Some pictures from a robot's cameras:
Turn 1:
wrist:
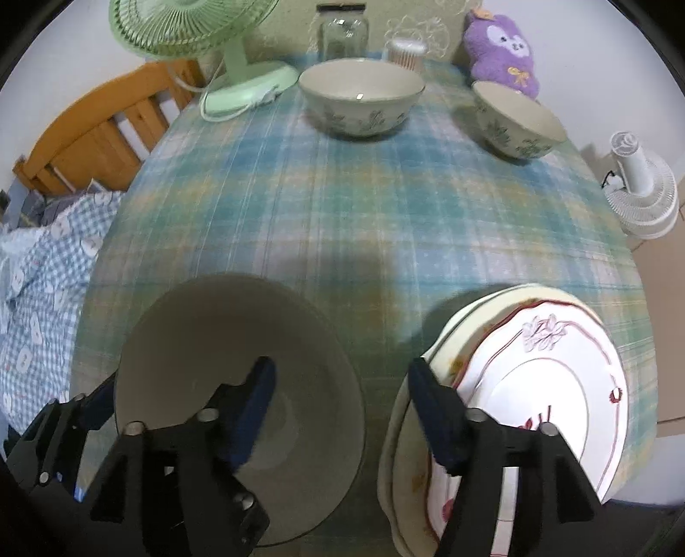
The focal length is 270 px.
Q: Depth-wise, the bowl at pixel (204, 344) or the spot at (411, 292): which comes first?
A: the bowl at pixel (204, 344)
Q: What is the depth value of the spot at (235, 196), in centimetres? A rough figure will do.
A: about 23 centimeters
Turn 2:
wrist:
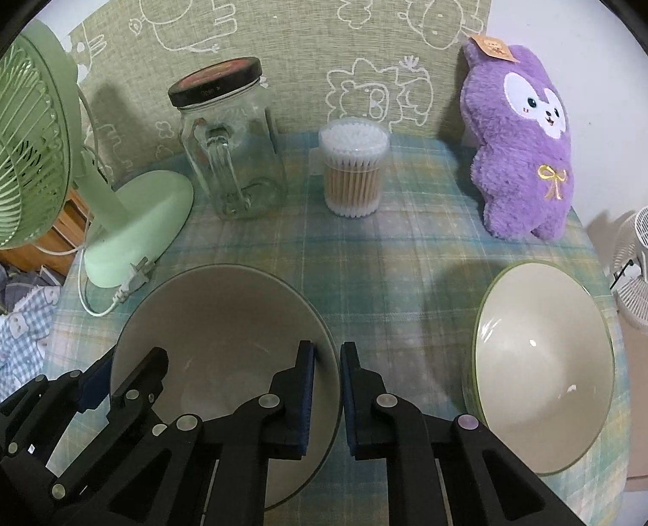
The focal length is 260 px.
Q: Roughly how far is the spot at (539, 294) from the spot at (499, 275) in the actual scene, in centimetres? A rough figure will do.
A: about 4 centimeters
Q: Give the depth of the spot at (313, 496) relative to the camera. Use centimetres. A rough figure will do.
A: about 12 centimeters
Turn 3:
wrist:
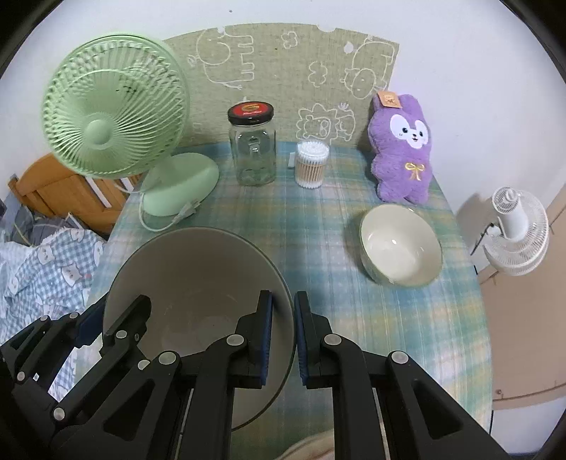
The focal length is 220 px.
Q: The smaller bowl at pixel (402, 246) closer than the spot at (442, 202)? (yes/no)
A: yes
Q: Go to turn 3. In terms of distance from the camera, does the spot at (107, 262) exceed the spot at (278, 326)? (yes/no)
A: yes
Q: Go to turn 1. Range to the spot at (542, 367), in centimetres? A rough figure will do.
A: about 13 centimeters
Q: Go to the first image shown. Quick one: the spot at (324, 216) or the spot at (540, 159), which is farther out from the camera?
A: the spot at (540, 159)
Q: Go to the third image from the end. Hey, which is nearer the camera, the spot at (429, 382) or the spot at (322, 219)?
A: the spot at (429, 382)
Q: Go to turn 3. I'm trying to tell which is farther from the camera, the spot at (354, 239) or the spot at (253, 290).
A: the spot at (354, 239)
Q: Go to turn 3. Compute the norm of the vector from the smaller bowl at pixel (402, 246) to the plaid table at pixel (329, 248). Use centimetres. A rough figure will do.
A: about 11 centimeters
